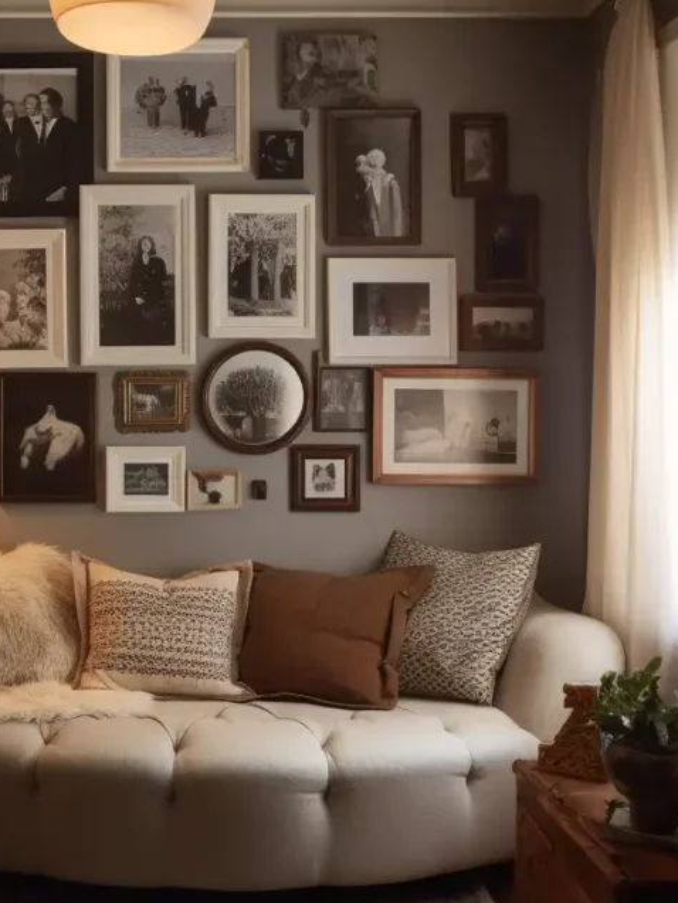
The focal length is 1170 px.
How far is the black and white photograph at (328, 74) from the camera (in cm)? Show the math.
Edges: (278, 69), (378, 69)
Real size ≈ 34.0 cm
Apparent size = 378 − 278 = 100 px
Depth = focal length × real size ÷ apparent size = 1170 × 34.0 ÷ 100 = 397.8 cm
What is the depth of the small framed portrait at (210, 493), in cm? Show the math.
Edges: (186, 490), (239, 490)
Real size ≈ 18.5 cm
Apparent size = 239 − 186 = 53 px
Depth = focal length × real size ÷ apparent size = 1170 × 18.5 ÷ 53 = 408.4 cm
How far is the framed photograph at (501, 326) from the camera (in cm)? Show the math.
Edges: (458, 322), (544, 322)
Real size ≈ 29.5 cm
Apparent size = 544 − 458 = 86 px
Depth = focal length × real size ÷ apparent size = 1170 × 29.5 ÷ 86 = 401.3 cm
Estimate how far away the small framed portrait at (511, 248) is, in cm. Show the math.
Edges: (507, 193), (507, 291)
Real size ≈ 33.8 cm
Apparent size = 291 − 193 = 98 px
Depth = focal length × real size ÷ apparent size = 1170 × 33.8 ÷ 98 = 403.5 cm
